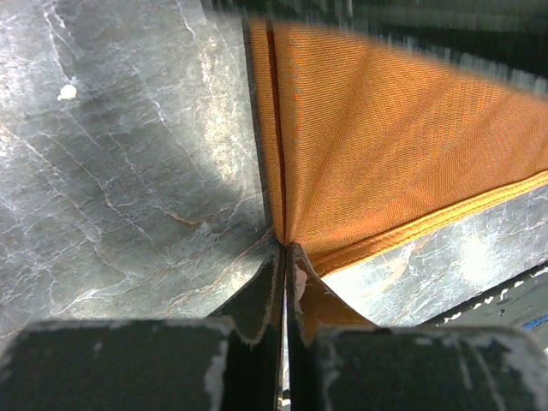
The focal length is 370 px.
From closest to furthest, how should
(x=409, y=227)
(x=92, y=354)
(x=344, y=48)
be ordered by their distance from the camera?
(x=92, y=354) < (x=344, y=48) < (x=409, y=227)

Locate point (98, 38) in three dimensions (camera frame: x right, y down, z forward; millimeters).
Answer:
(-45, -43, 97)

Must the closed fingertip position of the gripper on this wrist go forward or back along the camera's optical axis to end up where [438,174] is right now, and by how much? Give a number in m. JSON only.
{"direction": "forward", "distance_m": 0.024}

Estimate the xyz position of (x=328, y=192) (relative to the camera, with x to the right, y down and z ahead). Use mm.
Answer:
(22, -5, 148)

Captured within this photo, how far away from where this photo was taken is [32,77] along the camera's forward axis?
94 millimetres

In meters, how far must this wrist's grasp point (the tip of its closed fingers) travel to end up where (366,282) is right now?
0.059

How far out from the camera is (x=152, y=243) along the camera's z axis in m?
0.127

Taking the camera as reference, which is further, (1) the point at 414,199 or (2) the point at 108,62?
(1) the point at 414,199

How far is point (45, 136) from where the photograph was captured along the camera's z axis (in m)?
0.101

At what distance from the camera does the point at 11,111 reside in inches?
3.75

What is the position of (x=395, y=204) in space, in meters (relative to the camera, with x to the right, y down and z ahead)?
(0.056, -0.001, 0.168)

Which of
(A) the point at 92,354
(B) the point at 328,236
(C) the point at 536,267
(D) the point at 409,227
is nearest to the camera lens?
(A) the point at 92,354

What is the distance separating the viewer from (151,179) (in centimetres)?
11.8

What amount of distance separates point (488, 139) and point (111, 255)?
6.90 inches

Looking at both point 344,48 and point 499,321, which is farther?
point 499,321

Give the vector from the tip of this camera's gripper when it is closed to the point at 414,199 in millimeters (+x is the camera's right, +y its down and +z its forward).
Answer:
(62, -22, 24)

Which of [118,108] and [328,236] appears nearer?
[118,108]

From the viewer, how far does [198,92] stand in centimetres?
11.3

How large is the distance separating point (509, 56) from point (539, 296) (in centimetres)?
30.3

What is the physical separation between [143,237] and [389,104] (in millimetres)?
103

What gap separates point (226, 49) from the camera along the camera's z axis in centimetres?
11.1

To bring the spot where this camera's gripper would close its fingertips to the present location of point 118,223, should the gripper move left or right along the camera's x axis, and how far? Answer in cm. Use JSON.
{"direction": "left", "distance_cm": 5.4}

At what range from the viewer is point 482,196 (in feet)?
0.642

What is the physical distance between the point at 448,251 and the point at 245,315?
16.6 cm

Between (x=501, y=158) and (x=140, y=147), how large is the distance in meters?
0.177

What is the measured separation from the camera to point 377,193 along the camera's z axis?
0.526ft

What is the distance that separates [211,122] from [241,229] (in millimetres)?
42
